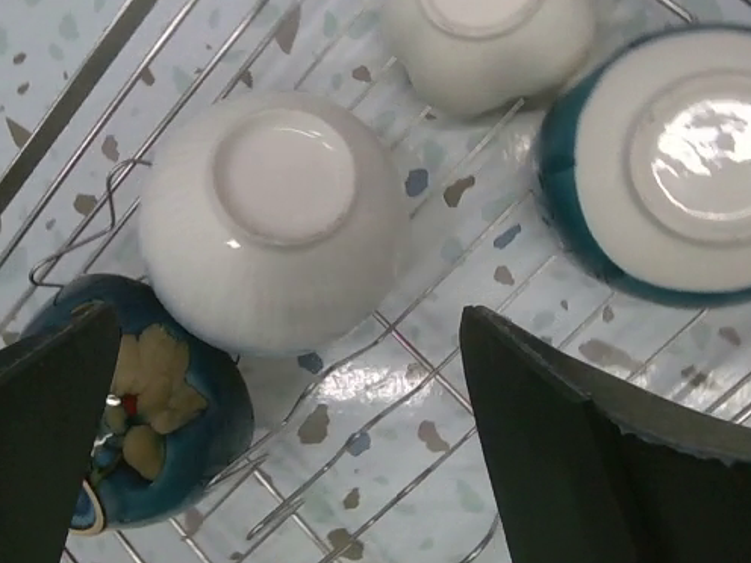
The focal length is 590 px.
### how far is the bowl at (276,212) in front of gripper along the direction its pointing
Only counting the approach direction, the bowl at (276,212) is forward of the fingertip plane by 5.9 cm.

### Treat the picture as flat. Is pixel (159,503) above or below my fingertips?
In the picture, pixel (159,503) is below the fingertips.

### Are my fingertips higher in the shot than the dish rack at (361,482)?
Yes.

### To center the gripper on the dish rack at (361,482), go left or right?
The side of the gripper that the dish rack at (361,482) is on is the right.

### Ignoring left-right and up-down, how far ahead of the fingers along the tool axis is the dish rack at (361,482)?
Only counting the approach direction, the dish rack at (361,482) is forward of the fingertip plane by 2.6 cm.

